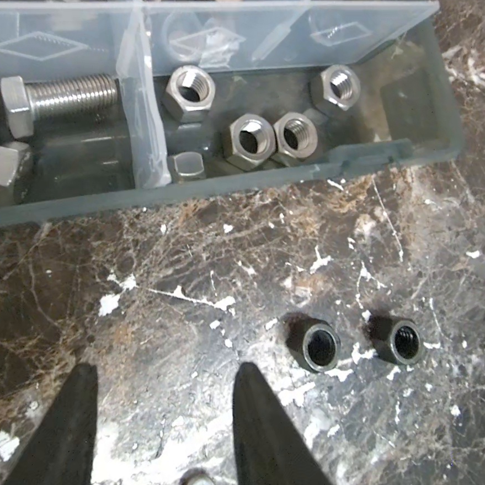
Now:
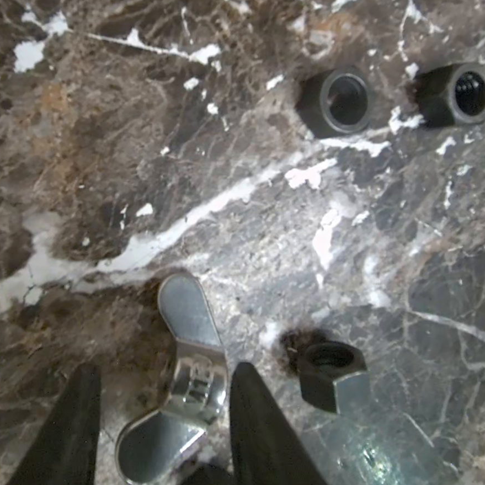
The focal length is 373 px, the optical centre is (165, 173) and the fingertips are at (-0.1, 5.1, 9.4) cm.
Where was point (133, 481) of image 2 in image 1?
out of view
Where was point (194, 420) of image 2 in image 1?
out of view
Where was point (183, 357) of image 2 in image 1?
out of view
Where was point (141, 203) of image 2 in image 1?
[176, 416]
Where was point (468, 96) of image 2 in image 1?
[405, 345]
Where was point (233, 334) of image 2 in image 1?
out of view
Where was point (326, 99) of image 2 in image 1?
[307, 347]
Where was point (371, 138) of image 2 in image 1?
[339, 367]
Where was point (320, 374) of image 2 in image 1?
out of view
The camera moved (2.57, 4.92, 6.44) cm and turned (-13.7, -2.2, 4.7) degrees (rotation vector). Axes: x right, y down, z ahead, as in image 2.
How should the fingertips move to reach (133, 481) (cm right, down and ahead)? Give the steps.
Match in image 1: out of view, so can't triangulate
Depth by eye: about 10.5 cm
Right of the camera: about -0.9 cm
Down from the camera: about 8.1 cm
Offset = (right, down, depth) - fingertips = (-0.9, 8.1, 10.5) - (-0.1, 5.1, 9.4) = (-0.8, 3.0, 1.1) cm
Is that point where the fingertips would close? no
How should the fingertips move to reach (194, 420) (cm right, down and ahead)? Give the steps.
Match in image 1: out of view, so can't triangulate
Depth by eye: about 10.8 cm
Right of the camera: about 0.8 cm
Down from the camera: about 6.7 cm
Offset = (right, down, depth) - fingertips = (0.8, 6.7, 10.8) - (-0.1, 5.1, 9.4) = (0.9, 1.6, 1.4) cm
Is that point where the fingertips would close? no
